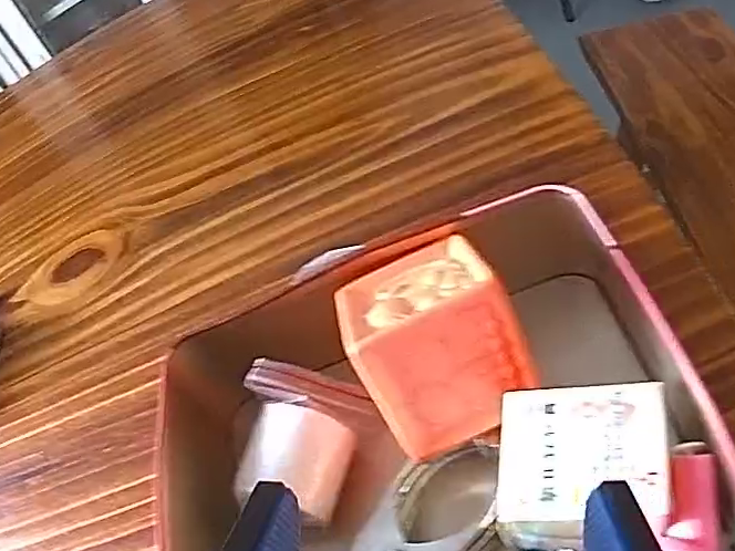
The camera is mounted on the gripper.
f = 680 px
[request] To get the orange cube at (437, 341) over to the tape roll, would it have to go right or left in the image?
[reply] left
[request] Would the robot find the orange cube at (437, 341) too wide for its fingers, which open to 77 millimetres? Yes or no?
[reply] no
[request] To place the pink-rimmed container at (579, 326) at the tape roll, which direction across the image would it travel, left or right?
[reply] left
[request] Going by the picture alone, is the pink-rimmed container at (579, 326) up or down from the tape roll? One word.
[reply] up
[request] Down or up in the picture: which way must the orange cube at (437, 341) go to end up at the tape roll?
[reply] down
